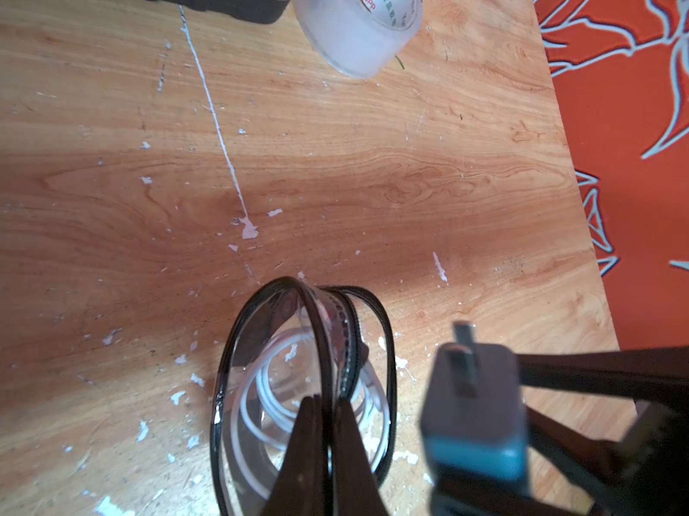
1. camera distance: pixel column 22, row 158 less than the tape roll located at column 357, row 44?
yes
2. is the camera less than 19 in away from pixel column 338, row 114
yes
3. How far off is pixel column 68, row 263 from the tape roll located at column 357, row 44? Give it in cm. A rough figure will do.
22 cm
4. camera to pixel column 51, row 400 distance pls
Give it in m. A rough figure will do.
0.12 m
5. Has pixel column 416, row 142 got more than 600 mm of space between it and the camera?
no
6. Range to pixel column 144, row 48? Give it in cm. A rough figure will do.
16 cm
